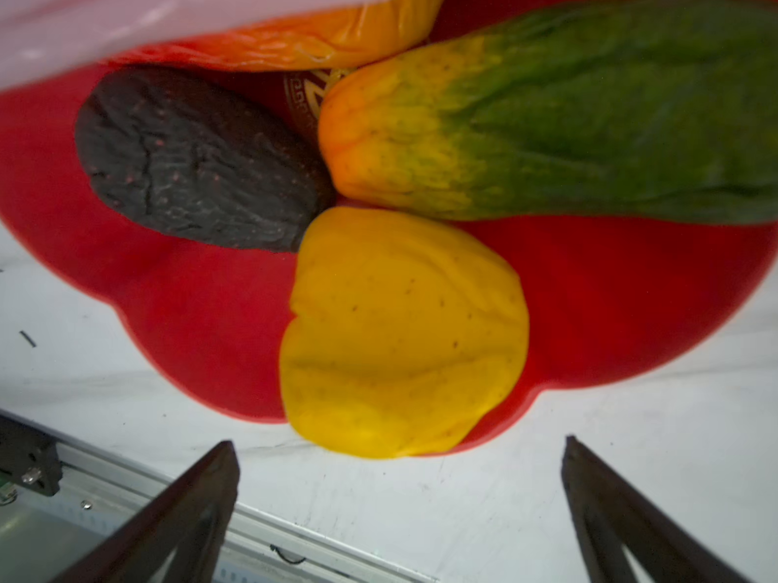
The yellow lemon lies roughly 4.3 cm from the fingertips.
